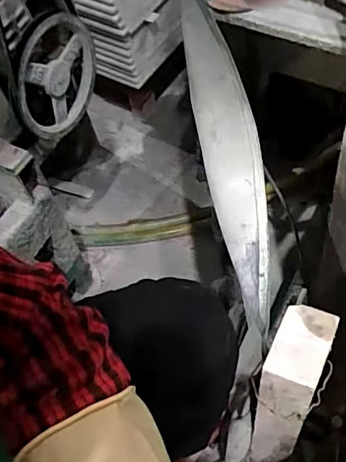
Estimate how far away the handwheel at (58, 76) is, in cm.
85.0
